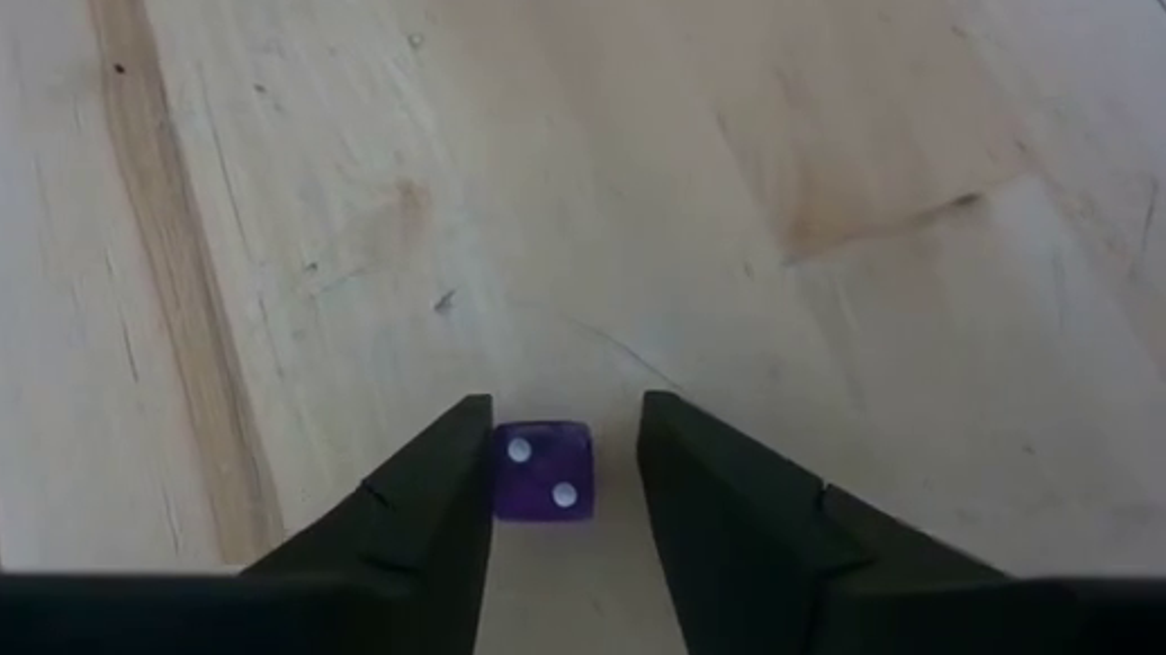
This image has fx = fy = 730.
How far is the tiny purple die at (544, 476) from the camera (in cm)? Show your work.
Real size ~ 1.4 cm
Edges: (544, 422), (544, 521)
Apparent size = 521 - 422 = 99 px
Depth = focal length * real size / apparent size = 730 * 1.4 / 99 = 10.3 cm
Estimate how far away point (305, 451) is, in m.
0.113
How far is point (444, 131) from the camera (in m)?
0.125
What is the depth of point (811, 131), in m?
0.121
